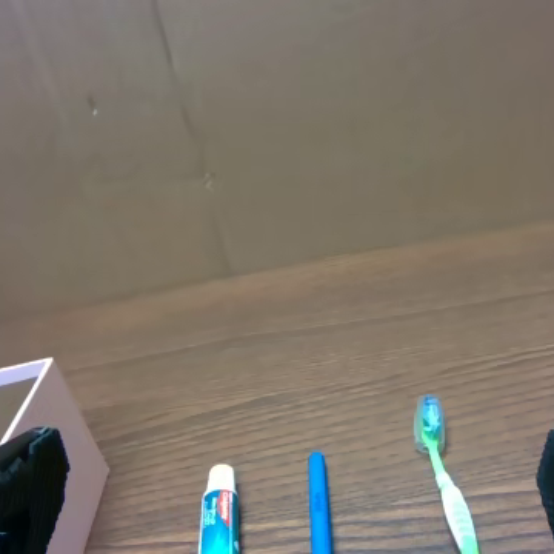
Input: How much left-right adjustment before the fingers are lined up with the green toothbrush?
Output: right 8.5 cm
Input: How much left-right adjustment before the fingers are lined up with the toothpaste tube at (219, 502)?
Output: left 4.6 cm
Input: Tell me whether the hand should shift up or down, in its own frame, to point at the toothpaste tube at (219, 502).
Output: down
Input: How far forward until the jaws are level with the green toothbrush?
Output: 18.4 cm
